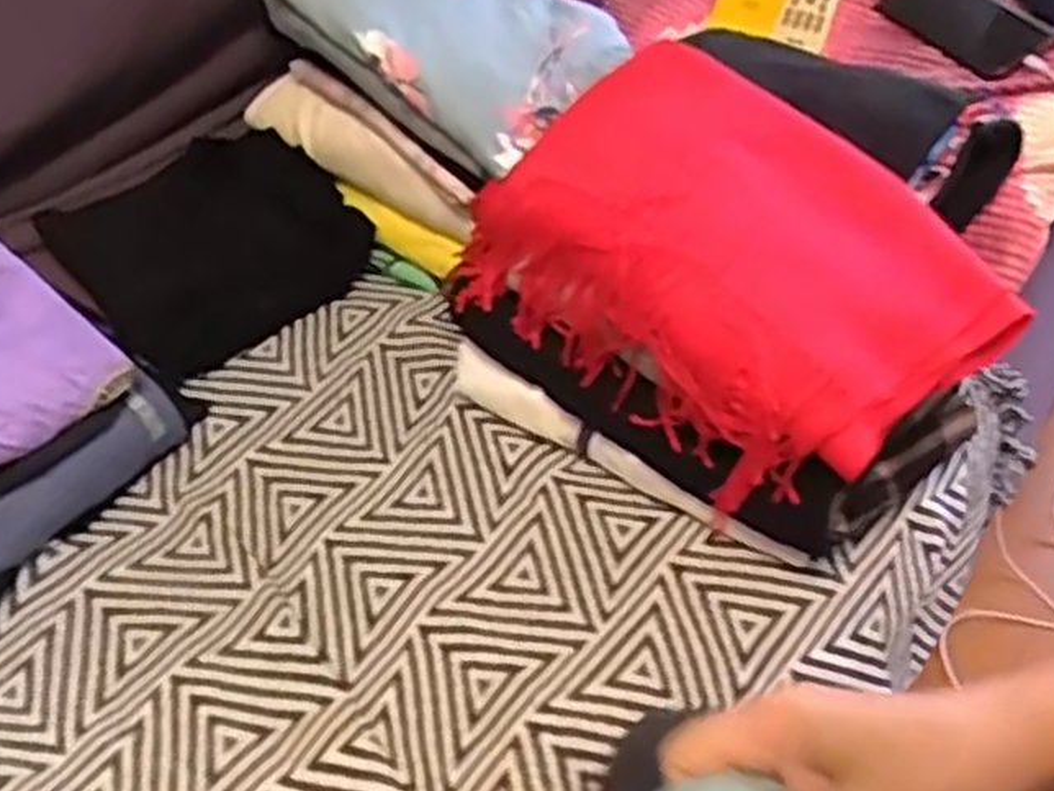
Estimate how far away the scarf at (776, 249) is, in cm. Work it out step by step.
Edge pixels: (538, 137), (900, 420)
Actual size ≈ 32.0 cm
Size in the image = √((900 − 538)² + (420 − 137)²) = 459 px
Focal length ≈ 1040 px
Distance from the camera = focal length × actual size ÷ size in the image = 1040 × 32.0 ÷ 459 = 72.5 cm
